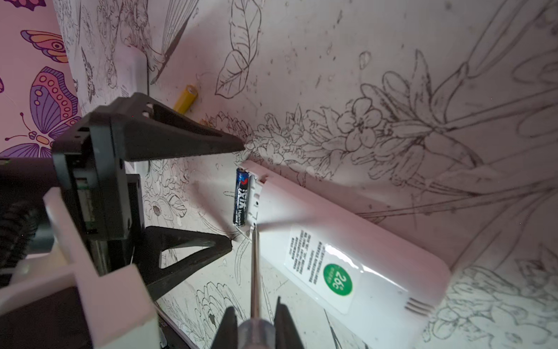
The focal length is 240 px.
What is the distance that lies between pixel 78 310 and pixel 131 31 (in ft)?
0.935

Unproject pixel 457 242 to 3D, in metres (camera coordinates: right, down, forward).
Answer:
(0.072, 0.026, 0.104)

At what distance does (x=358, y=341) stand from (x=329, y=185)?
0.296 feet

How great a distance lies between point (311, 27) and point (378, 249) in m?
0.106

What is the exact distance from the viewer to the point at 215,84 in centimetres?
18.1

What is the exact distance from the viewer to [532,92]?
84mm

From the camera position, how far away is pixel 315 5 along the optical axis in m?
0.121

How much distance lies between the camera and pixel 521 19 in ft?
0.272

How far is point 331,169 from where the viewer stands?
0.134 meters

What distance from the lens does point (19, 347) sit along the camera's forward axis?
60mm

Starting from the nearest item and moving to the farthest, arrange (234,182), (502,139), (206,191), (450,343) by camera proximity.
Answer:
(502,139) → (450,343) → (234,182) → (206,191)

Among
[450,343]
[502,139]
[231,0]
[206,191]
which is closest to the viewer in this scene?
[502,139]

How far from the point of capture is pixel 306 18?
126 millimetres

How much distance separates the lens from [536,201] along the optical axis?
0.088m

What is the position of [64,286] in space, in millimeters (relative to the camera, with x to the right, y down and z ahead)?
(-80, 39, 79)

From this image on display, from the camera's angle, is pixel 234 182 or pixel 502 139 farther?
pixel 234 182

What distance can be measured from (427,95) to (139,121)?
0.431 ft

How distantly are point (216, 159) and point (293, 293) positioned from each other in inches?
4.55

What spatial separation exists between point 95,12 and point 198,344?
1.506 feet

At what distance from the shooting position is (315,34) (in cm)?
12.4

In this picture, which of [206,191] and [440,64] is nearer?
[440,64]

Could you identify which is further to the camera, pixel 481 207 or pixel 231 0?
pixel 231 0

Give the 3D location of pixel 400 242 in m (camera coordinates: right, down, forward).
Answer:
(0.054, 0.029, 0.113)
